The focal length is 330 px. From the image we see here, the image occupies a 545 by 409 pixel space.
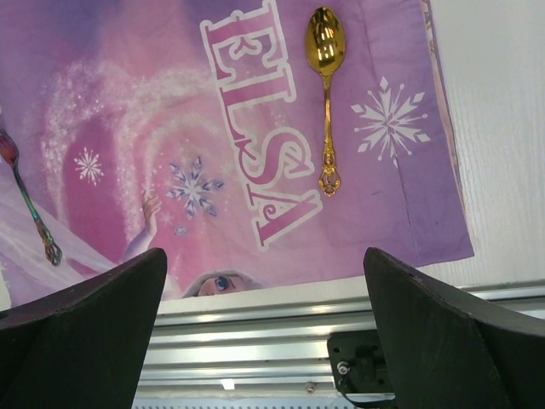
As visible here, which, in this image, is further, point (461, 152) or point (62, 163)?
point (62, 163)

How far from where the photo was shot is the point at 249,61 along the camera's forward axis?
0.312 m

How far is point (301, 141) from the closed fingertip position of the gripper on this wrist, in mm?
192

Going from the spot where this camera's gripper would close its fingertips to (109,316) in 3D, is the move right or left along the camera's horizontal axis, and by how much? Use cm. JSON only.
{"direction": "left", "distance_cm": 4.3}

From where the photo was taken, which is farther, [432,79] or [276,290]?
[276,290]

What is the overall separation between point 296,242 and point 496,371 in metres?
0.280

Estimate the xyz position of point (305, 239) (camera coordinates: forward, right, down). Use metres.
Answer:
(0.340, 0.033, 0.033)

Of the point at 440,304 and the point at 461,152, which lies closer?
the point at 440,304

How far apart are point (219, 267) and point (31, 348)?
308 millimetres

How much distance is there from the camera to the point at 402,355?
0.352 feet

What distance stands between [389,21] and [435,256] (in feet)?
0.700

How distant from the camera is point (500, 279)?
30.7cm

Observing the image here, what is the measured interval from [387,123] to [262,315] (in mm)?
241

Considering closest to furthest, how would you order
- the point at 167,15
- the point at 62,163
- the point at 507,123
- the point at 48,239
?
the point at 507,123 → the point at 167,15 → the point at 62,163 → the point at 48,239

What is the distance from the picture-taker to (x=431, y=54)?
278mm

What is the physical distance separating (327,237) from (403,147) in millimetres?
110

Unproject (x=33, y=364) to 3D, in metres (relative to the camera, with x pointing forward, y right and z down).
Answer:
(0.065, -0.047, 0.031)

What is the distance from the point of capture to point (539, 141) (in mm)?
275

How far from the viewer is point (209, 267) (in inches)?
14.67

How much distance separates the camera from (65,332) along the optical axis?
0.075 meters

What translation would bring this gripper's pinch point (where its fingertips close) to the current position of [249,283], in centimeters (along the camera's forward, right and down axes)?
(21.5, -2.1, 6.2)

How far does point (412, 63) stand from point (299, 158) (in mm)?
128

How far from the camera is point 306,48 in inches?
11.53

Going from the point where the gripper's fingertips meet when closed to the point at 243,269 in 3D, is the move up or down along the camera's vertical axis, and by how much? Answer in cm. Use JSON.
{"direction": "down", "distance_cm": 4.7}

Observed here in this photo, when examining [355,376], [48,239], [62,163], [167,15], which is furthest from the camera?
[48,239]

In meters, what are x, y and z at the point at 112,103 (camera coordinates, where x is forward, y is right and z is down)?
(0.355, -0.171, -0.111)

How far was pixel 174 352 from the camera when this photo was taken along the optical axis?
417mm
